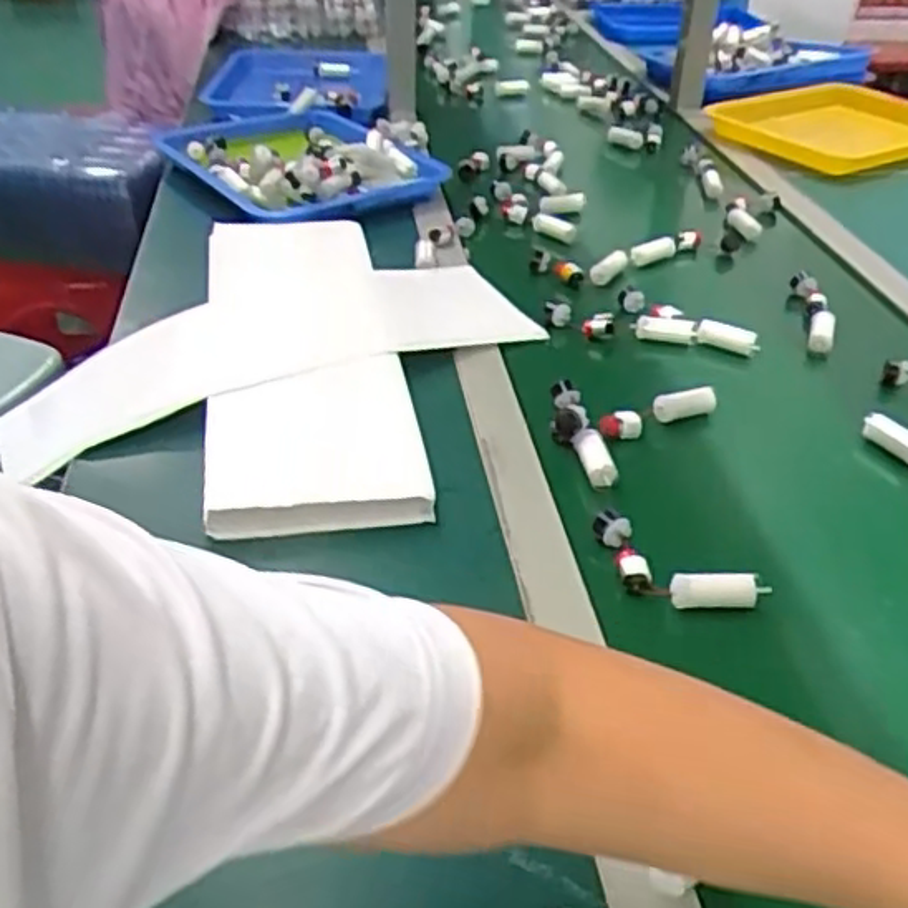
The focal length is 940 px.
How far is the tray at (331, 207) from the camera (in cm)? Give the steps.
Endpoints: (157, 136), (450, 175)
Physical size ≈ 35.8 cm
Apparent size = √((450 − 157)² + (175 − 136)²) = 296 px
Depth = focal length × physical size / apparent size = 940 × 35.8 / 296 = 113.7 cm
